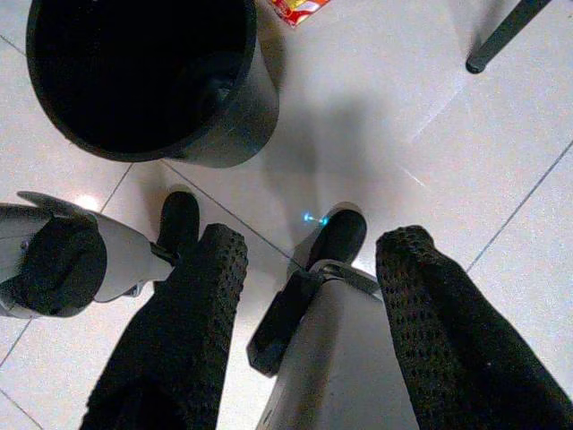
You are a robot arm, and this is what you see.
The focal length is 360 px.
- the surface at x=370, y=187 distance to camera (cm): 59
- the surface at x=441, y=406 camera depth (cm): 6
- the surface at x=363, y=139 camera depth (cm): 59
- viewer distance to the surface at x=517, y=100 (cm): 55
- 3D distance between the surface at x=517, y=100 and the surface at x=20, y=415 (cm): 100
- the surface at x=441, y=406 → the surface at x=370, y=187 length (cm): 54
